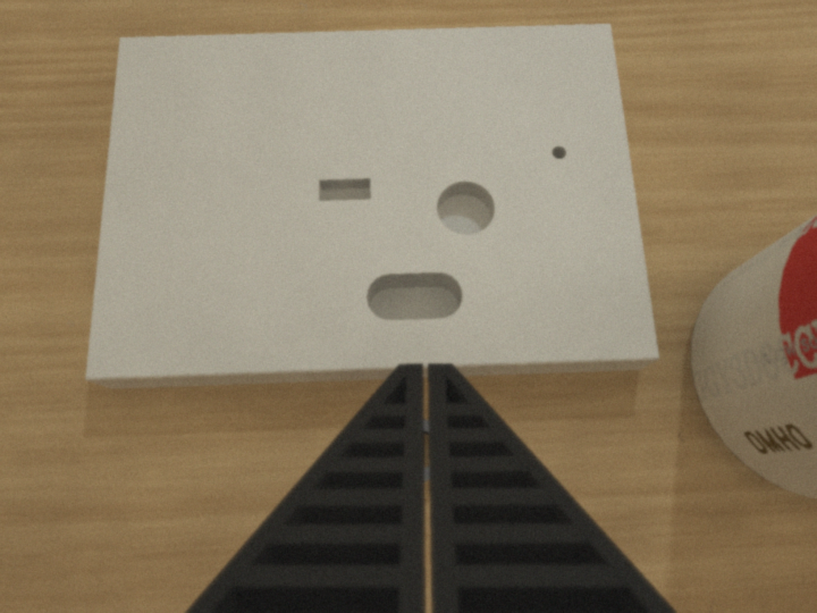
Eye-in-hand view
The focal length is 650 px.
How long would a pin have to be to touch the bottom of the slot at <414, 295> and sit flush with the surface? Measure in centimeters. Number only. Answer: 1.4
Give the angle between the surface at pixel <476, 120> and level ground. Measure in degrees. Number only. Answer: 0
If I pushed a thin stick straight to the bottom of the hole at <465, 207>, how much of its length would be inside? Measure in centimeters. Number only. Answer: 0.9
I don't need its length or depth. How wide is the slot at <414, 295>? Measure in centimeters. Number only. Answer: 1.4
